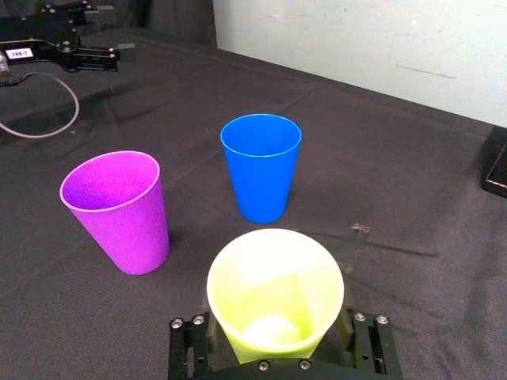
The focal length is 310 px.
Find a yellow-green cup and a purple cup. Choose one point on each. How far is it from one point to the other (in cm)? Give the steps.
Yellow-green cup: at (275, 285), depth ≈ 18.0 cm
Purple cup: at (112, 191), depth ≈ 24.1 cm
Difference across the image ≈ 13.4 cm
Depth difference = 24.1 − 18.0 = 6.1 cm
Distance = √(difference across the image² + depth difference²) = √(13.4² + 6.1²) = 14.7 cm
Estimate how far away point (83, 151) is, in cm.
37.6
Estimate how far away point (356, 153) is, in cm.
36.3
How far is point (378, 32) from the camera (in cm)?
68.2
